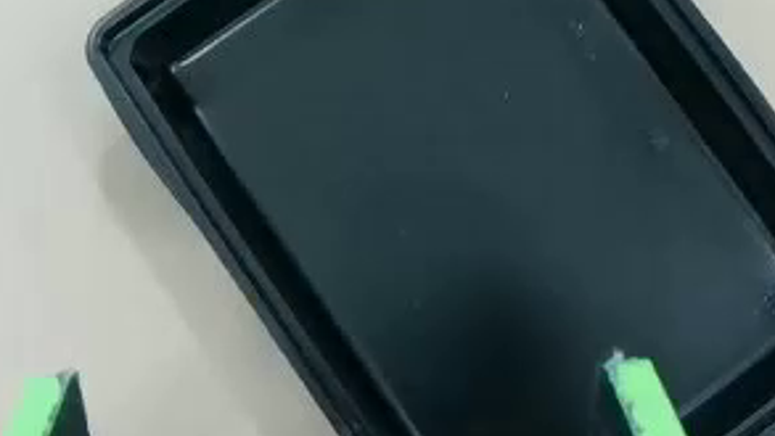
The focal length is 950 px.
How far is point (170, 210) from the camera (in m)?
0.27
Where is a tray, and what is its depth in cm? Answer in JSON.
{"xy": [474, 159], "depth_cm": 25.9}
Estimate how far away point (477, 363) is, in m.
0.25
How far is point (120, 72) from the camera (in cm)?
24.8
